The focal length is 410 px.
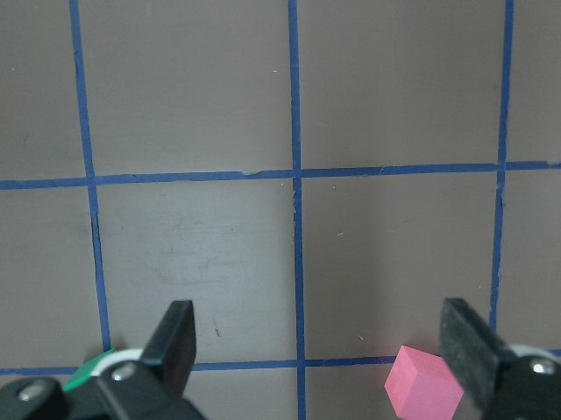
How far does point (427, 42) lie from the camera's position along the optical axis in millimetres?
453

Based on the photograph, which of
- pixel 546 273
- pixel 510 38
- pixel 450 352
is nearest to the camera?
pixel 450 352

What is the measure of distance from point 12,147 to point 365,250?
0.422 m

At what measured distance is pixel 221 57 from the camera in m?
0.451

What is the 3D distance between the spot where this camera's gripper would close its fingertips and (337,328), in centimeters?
36.4

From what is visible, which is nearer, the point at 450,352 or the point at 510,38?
the point at 450,352

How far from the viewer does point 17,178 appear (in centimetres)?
46.8

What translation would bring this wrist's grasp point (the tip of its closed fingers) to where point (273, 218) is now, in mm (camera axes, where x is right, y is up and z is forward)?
(-28, 27, 321)

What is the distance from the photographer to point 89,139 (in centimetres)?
46.3

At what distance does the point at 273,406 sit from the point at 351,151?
0.331m

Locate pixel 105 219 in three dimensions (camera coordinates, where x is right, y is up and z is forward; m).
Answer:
(-0.212, -0.012, 0.477)

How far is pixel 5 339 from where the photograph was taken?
0.498 metres

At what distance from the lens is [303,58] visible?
453 mm

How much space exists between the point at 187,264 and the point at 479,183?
357mm

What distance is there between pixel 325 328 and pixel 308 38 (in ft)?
1.115

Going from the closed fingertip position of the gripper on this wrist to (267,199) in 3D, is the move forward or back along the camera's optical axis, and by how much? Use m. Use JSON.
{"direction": "forward", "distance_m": 0.318}

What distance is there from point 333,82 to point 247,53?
3.94 inches

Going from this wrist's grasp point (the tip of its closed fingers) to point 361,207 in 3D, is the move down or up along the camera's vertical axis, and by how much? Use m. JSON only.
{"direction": "up", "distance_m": 0.040}

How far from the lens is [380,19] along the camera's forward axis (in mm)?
448

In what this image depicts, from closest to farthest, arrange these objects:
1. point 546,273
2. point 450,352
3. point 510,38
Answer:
point 450,352, point 510,38, point 546,273

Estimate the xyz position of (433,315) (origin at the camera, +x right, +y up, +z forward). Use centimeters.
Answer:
(17.9, -13.1, 50.2)

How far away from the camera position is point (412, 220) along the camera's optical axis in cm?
48.3

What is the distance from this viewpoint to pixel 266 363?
0.508 m

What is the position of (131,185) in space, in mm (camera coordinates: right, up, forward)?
(-180, 26, 472)

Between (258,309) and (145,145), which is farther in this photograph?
(258,309)

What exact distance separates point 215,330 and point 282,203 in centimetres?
17.7
